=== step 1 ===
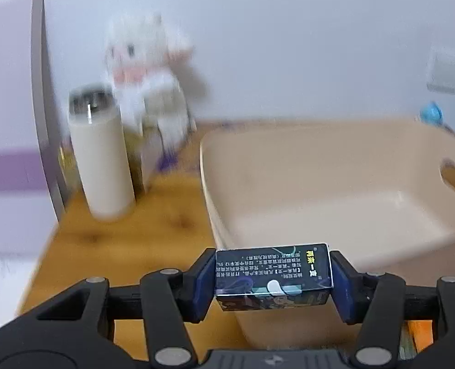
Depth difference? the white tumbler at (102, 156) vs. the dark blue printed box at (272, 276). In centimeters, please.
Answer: 24.5 cm.
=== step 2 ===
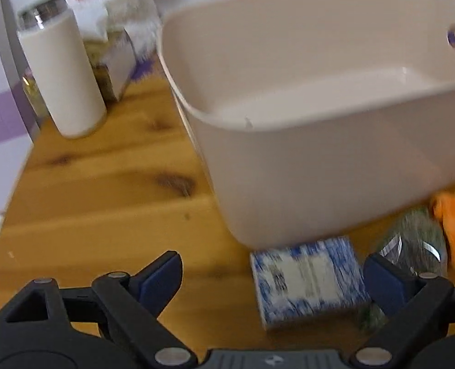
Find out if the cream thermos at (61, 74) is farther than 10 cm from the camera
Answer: Yes.
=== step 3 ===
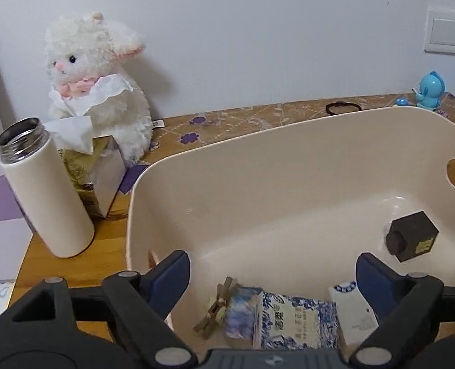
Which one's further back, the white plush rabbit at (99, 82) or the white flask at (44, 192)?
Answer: The white plush rabbit.
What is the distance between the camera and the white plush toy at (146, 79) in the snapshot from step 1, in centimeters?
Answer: 50.2 cm.
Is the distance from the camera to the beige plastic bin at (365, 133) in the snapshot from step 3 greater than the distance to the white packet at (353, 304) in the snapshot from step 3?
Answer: Yes.
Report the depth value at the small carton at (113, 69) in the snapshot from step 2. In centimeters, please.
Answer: 39.6 cm.
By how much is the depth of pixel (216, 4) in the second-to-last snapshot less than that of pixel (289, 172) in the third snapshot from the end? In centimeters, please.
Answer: 11.6 cm.
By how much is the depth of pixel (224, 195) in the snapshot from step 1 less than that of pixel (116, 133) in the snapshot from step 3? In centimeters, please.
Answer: 7.3 cm.
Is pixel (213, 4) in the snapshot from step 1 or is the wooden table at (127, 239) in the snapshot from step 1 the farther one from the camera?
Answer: Pixel (213, 4) in the snapshot from step 1.
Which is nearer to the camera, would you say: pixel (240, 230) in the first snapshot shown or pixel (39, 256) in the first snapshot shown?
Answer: Pixel (240, 230) in the first snapshot shown.
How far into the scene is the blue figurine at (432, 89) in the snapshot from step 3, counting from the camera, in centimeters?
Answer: 49.5 cm.
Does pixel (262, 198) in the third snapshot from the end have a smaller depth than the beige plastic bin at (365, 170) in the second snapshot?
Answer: No.
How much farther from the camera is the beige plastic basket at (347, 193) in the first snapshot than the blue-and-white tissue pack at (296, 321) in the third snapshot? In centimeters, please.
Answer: 17.1 cm.
